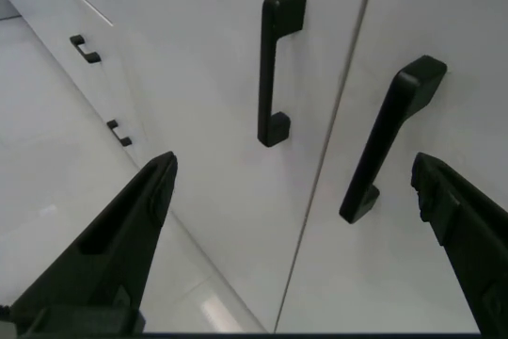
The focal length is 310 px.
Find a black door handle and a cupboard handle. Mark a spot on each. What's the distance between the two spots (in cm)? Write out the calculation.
Black door handle: pixel (418, 79), depth ~ 10.7 cm
Cupboard handle: pixel (91, 56), depth ~ 58.2 cm
Gap across the image ~ 43.8 cm
Depth gap = 58.2 - 10.7 = 47.5 cm
Straight-line distance = sqrt(gap across the image**2 + depth gap**2) = sqrt(43.8**2 + 47.5**2) = 64.6 cm
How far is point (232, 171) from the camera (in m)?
0.32
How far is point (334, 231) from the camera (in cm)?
22.1
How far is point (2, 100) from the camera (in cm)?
109.6
